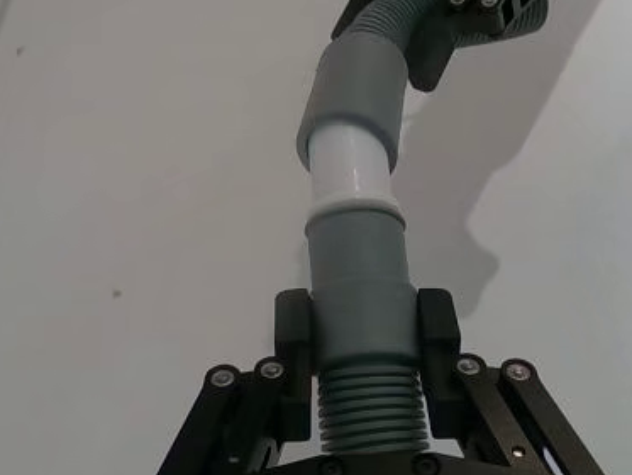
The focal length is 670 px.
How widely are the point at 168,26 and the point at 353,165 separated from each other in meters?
0.332

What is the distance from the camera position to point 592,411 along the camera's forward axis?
258 mm

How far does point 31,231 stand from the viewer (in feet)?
1.313

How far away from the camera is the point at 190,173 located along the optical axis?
1.261 feet

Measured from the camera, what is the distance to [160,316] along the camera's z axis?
1.121 ft

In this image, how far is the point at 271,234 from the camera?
0.344 metres

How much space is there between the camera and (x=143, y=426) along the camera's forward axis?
0.314m

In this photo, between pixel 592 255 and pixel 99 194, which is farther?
pixel 99 194

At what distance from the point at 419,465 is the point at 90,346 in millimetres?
274

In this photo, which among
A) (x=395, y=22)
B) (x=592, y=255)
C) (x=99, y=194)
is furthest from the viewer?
(x=99, y=194)

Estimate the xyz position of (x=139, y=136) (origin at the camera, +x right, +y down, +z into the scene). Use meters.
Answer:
(-0.108, -0.062, 0.413)

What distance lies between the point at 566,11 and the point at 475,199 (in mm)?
132

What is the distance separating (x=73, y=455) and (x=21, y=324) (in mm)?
89

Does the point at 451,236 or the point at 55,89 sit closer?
the point at 451,236

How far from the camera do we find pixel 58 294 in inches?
14.59

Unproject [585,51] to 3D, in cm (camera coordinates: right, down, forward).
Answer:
(14.3, -9.8, 34.6)

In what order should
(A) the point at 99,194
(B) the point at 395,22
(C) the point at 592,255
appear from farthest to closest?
1. (A) the point at 99,194
2. (C) the point at 592,255
3. (B) the point at 395,22

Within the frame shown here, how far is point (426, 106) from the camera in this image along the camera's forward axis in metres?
0.353

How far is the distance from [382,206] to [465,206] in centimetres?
16.5

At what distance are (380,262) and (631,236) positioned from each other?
0.182 meters

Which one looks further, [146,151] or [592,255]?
[146,151]

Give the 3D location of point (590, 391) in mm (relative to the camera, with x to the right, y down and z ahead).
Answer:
(110, 61, 262)

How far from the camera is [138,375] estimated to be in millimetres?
329
